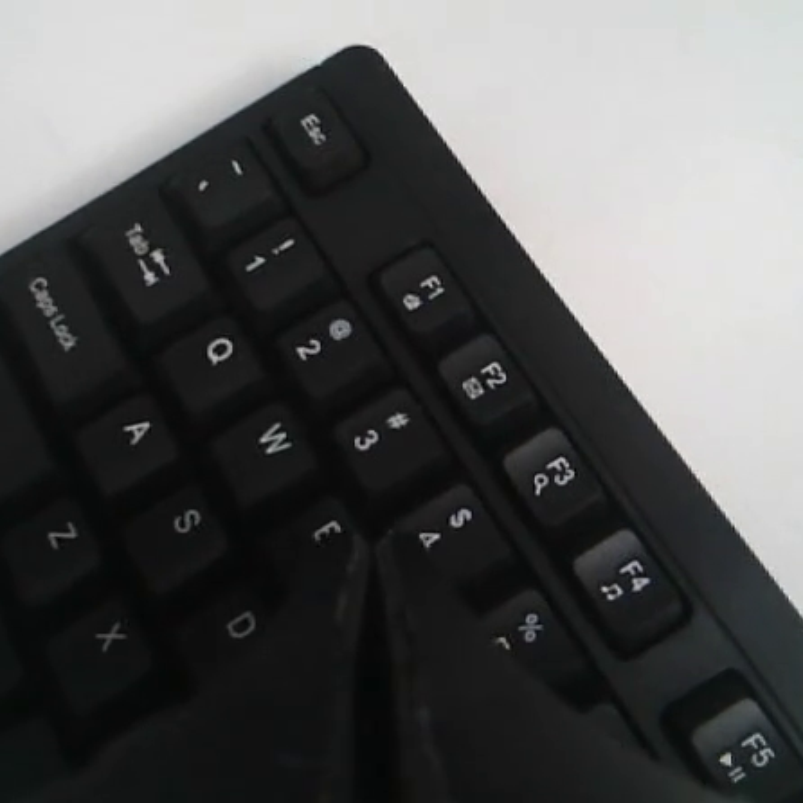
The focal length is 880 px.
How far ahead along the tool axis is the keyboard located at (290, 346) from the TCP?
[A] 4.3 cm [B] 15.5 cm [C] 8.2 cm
[A] 4.3 cm
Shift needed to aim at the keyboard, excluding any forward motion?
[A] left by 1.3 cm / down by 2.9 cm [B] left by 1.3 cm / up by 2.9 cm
[B] left by 1.3 cm / up by 2.9 cm
